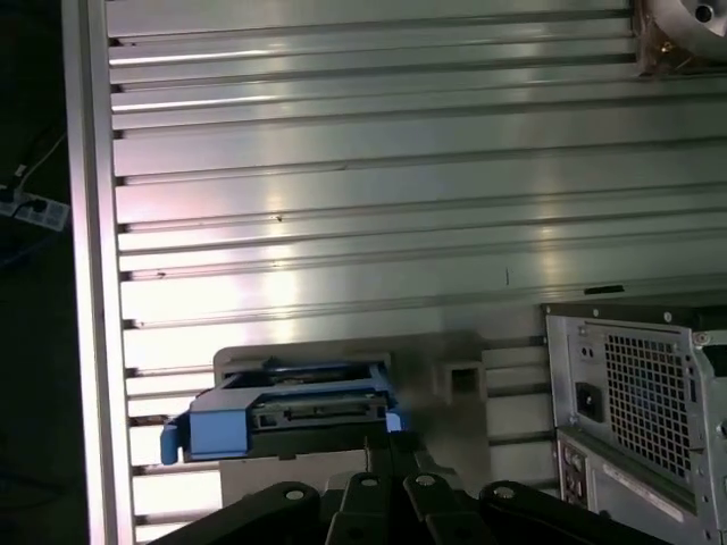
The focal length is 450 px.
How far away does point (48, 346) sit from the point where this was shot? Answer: 1165 millimeters
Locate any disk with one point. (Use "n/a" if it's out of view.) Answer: (301, 407)
